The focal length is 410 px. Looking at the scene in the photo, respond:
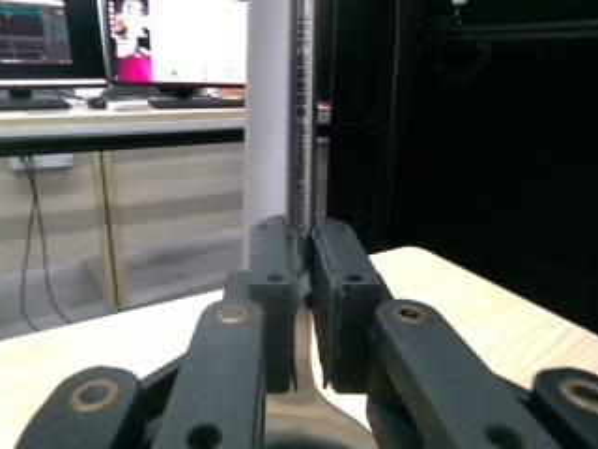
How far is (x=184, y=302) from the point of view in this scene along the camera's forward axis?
47.2 centimetres

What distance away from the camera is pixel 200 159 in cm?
148.3

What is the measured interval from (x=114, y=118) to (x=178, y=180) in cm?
31.1

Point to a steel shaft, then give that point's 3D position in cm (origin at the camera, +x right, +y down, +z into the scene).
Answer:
(299, 113), at (0.0, -2.8, 10.3)

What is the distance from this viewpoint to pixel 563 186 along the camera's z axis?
1.164 meters

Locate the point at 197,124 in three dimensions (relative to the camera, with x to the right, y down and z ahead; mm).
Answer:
(-284, -277, 1102)

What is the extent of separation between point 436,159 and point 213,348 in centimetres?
151.2

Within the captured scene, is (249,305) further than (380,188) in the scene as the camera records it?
No

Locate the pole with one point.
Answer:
[266, 113]

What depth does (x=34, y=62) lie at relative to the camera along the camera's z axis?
52.96 inches

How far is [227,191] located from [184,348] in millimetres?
1244

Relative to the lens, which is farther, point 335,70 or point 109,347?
point 335,70

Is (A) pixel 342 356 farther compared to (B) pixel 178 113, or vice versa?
(B) pixel 178 113

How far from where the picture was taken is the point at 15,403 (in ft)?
1.034

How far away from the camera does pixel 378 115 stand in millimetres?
1403

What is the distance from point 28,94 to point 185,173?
0.644 metres

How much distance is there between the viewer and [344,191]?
4.897 ft

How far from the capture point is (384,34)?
131.1 cm

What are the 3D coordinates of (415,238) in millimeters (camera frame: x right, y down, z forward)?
(439, 54, 1593)
